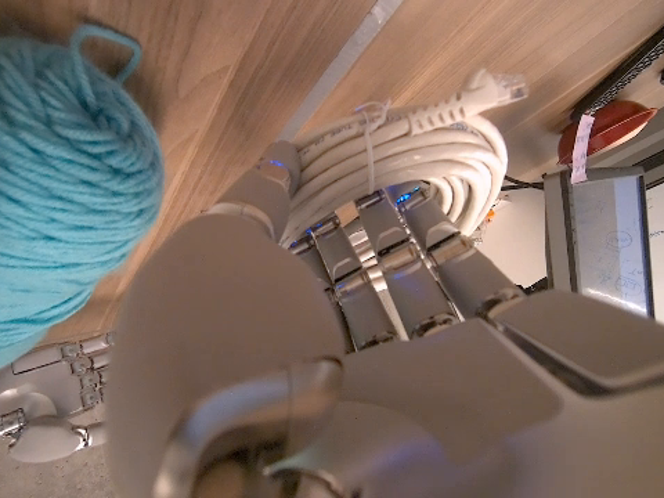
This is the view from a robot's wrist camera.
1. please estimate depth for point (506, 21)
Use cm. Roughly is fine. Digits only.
28
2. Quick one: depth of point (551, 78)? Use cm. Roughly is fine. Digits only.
42
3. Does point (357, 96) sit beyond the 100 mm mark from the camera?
yes
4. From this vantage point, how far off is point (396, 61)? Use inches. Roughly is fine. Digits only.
10
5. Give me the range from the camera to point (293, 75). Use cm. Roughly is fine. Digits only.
23
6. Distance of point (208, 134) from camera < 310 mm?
yes
